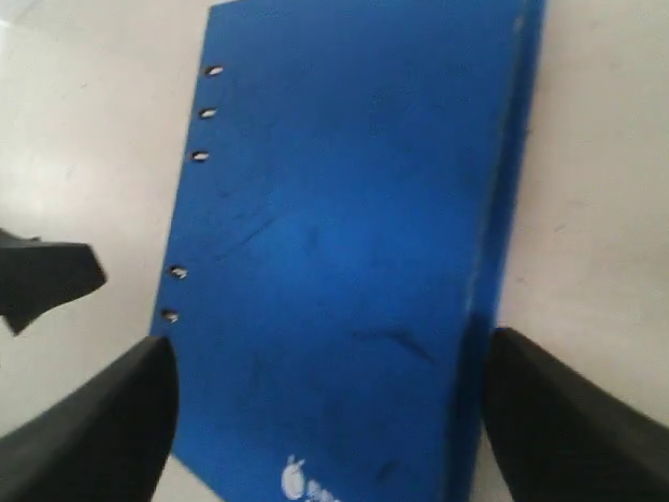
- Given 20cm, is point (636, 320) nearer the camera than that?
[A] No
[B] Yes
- B
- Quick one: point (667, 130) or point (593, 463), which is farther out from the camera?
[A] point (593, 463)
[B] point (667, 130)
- B
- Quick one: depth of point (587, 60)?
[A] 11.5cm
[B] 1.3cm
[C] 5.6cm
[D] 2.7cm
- A
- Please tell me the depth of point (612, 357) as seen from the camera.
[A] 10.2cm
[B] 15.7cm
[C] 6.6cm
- A
